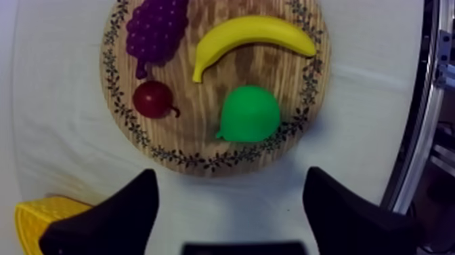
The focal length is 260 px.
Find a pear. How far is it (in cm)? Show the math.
Pixel: (249, 114)
Opposite edges: (221, 113), (280, 113)
Span in pixels = 280 − 221 = 59 px
True span ≈ 7.4 cm
Distance from the camera = focal length × true span / span in pixels = 260 × 7.4 / 59 = 32.6 cm
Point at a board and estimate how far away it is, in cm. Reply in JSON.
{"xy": [202, 139], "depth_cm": 37.8}
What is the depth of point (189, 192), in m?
0.402
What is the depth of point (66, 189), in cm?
45.8
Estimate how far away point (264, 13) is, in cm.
32.4
